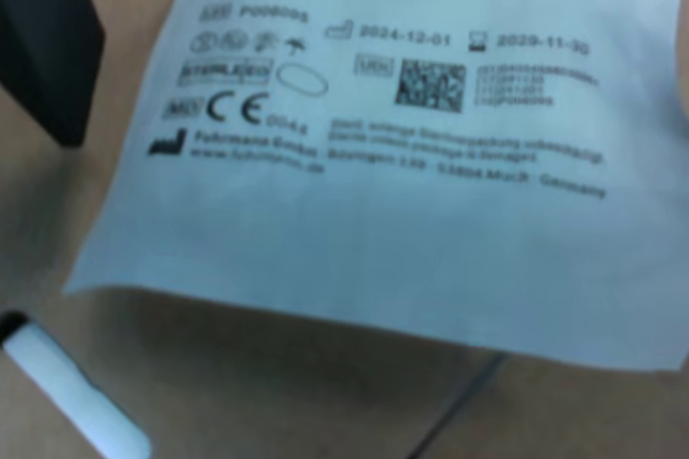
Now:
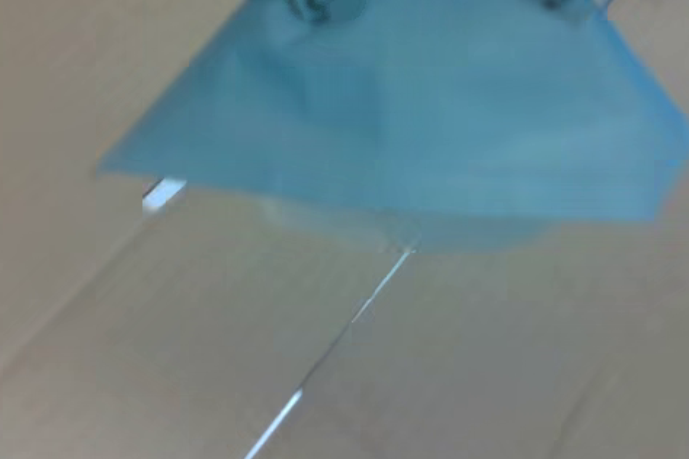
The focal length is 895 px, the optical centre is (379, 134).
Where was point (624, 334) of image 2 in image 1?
out of view
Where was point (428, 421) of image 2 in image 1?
out of view
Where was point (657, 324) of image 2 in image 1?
out of view
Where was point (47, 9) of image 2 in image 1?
out of view
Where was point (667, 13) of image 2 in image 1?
out of view
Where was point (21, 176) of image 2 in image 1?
out of view
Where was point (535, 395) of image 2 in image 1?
out of view
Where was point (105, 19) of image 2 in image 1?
out of view
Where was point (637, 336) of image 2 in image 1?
out of view
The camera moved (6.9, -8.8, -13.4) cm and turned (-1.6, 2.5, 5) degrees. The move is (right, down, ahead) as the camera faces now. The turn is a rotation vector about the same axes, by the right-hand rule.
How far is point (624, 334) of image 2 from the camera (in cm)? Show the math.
In image 1: out of view, so can't triangulate
Depth by eye ≈ 29.9 cm
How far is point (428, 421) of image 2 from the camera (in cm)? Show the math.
In image 1: out of view, so can't triangulate
Depth by eye ≈ 27.9 cm
